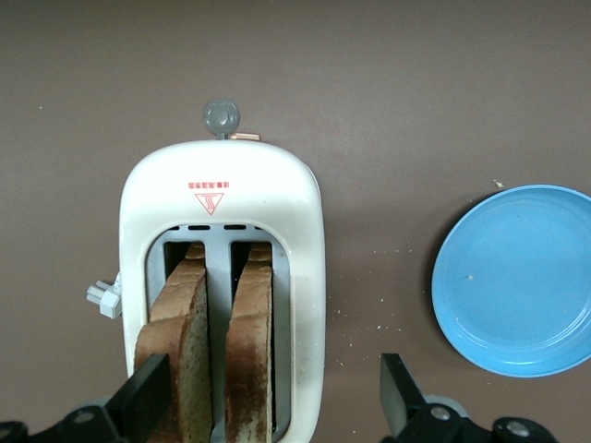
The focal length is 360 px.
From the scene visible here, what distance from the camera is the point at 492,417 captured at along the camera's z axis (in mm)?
400

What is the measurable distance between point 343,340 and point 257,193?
0.242m

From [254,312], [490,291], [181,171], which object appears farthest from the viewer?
[490,291]

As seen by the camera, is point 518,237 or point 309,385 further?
point 518,237

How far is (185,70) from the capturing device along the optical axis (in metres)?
0.356

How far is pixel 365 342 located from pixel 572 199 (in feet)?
0.828

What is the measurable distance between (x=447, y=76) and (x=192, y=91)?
10.04 inches

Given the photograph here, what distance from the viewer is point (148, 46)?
13.90 inches

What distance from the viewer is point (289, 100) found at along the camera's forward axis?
1.176ft

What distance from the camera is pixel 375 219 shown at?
0.373m

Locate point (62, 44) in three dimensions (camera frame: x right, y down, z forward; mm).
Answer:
(-236, -181, 354)

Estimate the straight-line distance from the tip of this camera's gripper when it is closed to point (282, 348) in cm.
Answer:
6.5

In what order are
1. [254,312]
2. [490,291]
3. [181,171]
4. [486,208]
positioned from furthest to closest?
[490,291]
[486,208]
[181,171]
[254,312]

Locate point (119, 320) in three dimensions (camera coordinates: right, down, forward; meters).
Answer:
(-0.197, 0.105, 0.391)

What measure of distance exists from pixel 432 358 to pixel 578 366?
161 mm

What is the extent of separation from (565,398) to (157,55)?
1.871 feet

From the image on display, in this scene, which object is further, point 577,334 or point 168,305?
point 577,334

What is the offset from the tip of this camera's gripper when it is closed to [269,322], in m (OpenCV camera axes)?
(-0.005, -0.013, 0.016)

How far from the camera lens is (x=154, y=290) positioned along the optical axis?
22.1 centimetres

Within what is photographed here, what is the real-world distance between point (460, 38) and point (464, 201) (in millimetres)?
161

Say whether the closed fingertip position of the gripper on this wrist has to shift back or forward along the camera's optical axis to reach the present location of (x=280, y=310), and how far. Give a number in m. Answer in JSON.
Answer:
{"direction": "forward", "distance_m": 0.060}

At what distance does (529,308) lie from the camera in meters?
0.375

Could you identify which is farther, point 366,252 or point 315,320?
point 366,252

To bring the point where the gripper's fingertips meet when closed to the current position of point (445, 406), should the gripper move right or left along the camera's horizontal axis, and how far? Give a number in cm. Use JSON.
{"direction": "right", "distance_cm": 5.4}

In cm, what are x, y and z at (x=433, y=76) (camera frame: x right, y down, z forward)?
(13.4, -14.9, 35.3)

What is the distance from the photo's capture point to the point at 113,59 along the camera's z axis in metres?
0.355

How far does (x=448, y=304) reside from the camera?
1.209 ft
